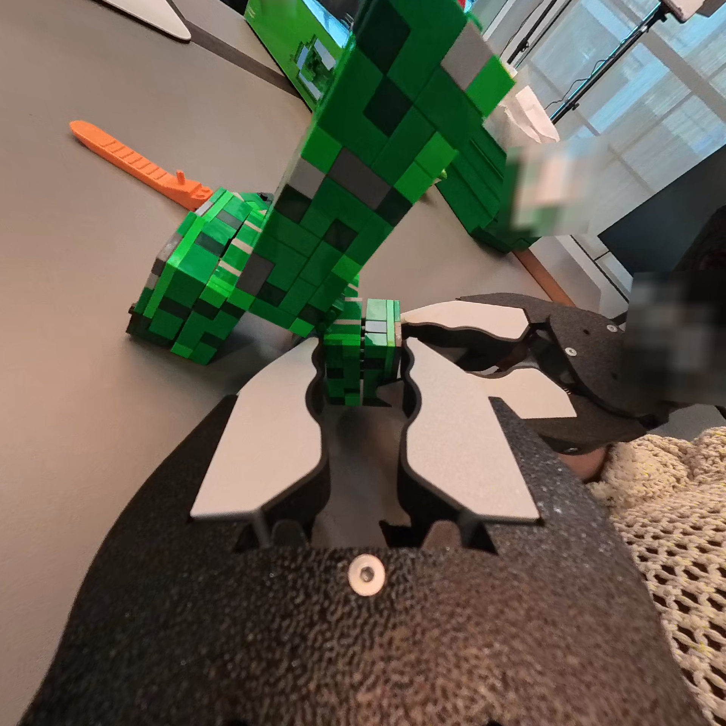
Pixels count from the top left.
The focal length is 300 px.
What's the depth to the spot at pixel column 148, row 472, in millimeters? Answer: It's about 111 millimeters away.
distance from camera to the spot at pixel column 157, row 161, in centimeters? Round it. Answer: 20 centimeters.
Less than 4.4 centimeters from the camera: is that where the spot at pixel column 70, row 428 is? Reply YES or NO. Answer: NO
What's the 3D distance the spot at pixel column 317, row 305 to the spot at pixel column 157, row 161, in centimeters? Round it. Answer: My estimate is 18 centimeters.
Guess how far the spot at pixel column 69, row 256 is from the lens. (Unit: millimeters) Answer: Approximately 134 millimeters.
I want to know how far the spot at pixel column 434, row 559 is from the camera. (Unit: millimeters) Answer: I'd say 51 millimeters.
